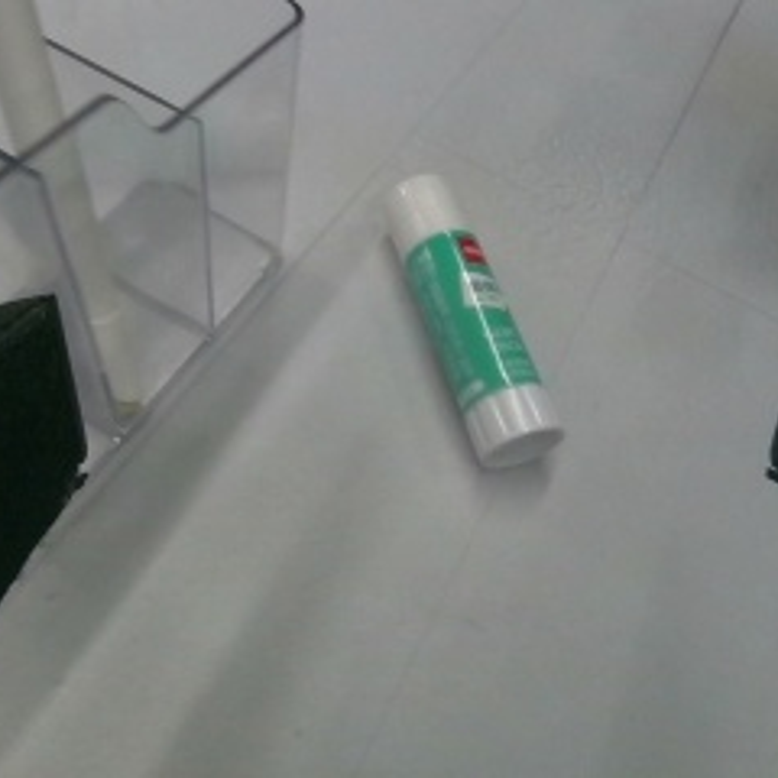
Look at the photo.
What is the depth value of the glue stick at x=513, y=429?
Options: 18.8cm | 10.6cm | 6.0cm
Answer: 18.8cm
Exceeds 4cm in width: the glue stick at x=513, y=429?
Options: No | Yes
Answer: No
